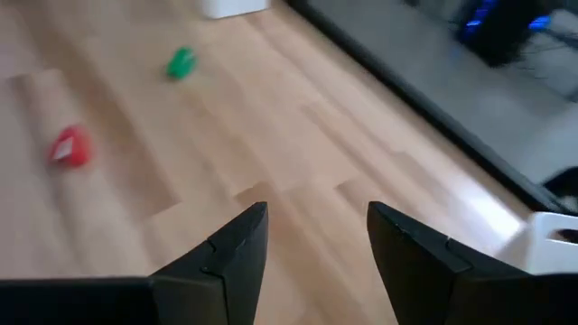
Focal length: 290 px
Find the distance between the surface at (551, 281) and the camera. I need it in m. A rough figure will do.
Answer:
0.04m from the camera.
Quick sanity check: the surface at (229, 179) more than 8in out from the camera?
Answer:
yes
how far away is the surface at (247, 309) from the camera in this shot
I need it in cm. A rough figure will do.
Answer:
Maybe 8cm.
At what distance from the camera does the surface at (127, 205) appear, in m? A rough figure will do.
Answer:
Depth: 0.25m.
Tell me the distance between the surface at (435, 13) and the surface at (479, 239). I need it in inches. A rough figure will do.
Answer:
Straight line: 123in.
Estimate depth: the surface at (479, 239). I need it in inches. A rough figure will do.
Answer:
Maybe 12in.
